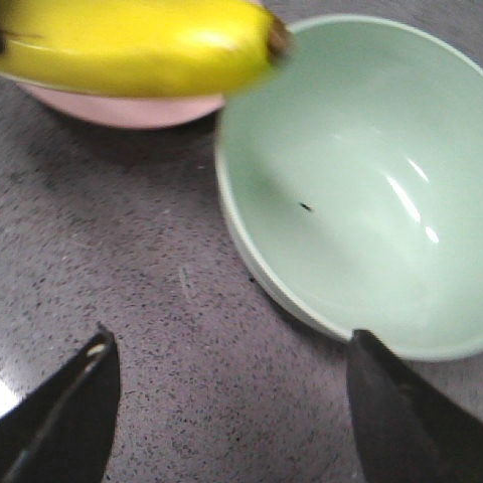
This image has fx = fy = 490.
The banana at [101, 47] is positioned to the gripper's left.
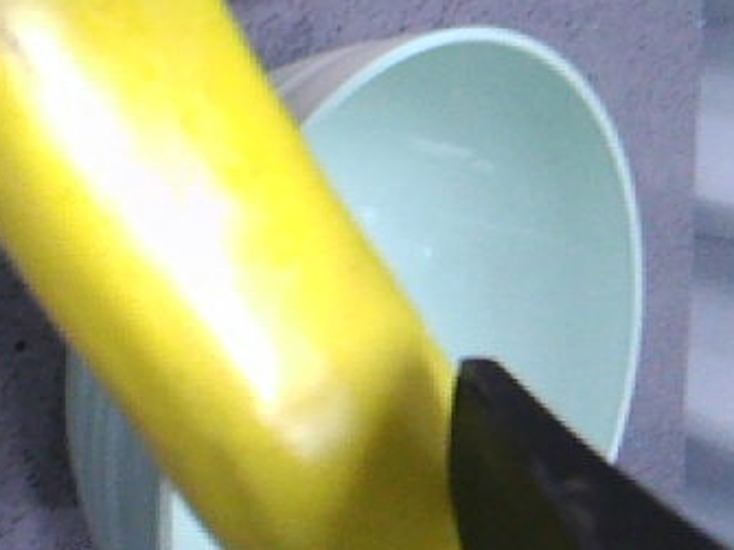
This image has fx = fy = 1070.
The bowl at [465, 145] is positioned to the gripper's right.
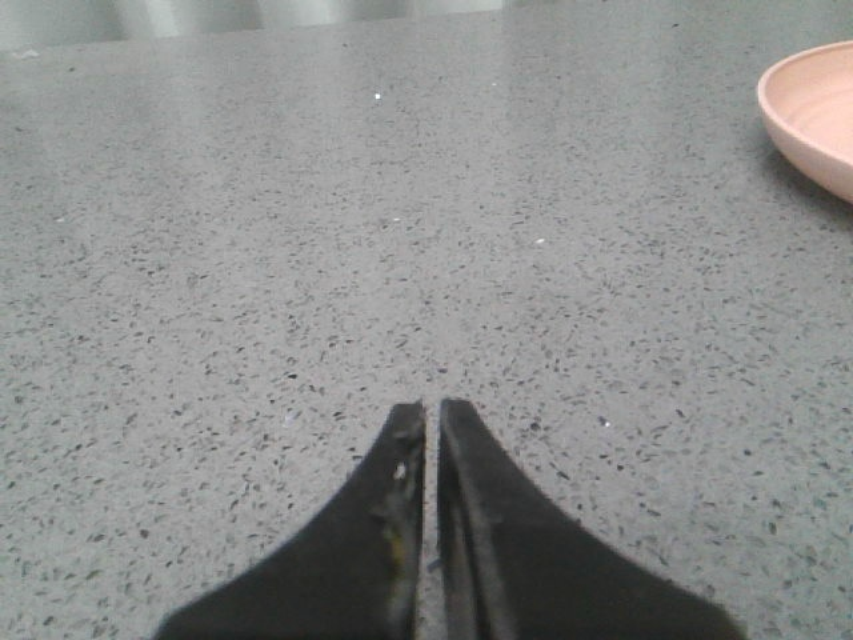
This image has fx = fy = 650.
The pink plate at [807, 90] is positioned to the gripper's right.
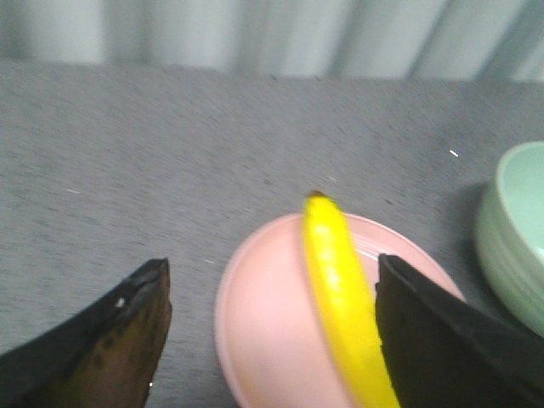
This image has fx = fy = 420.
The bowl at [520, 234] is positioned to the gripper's right.
